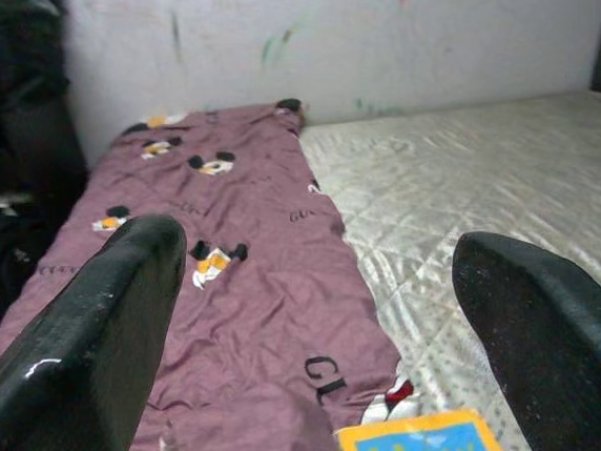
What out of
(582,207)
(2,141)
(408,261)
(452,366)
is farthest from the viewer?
(2,141)

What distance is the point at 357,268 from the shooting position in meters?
0.724

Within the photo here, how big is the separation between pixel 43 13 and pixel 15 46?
0.306m

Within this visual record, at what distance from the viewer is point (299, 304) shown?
62.7 centimetres

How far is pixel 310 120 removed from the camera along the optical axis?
146.6 cm

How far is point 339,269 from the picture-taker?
0.702 m

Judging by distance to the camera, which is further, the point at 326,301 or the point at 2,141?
the point at 2,141

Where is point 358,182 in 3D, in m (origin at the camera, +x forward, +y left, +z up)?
(1.038, -0.141, 0.104)

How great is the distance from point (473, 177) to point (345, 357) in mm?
654

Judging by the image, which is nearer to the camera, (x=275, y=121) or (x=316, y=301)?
(x=316, y=301)

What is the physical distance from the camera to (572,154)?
1.094 metres

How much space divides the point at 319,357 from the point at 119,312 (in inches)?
19.78

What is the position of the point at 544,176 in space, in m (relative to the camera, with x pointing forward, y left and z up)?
(0.989, -0.561, 0.114)

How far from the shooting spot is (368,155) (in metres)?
1.185

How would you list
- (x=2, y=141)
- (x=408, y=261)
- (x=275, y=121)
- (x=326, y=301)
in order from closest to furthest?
1. (x=326, y=301)
2. (x=408, y=261)
3. (x=2, y=141)
4. (x=275, y=121)

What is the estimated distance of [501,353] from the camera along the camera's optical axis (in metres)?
0.084

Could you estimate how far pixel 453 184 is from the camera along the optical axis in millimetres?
984

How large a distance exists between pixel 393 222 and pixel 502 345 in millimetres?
792

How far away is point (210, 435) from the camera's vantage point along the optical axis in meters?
0.394

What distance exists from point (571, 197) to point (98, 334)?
1.024m

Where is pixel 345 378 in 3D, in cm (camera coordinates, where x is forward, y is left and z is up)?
(50.6, -5.2, -18.0)

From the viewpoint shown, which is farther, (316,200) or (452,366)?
(316,200)
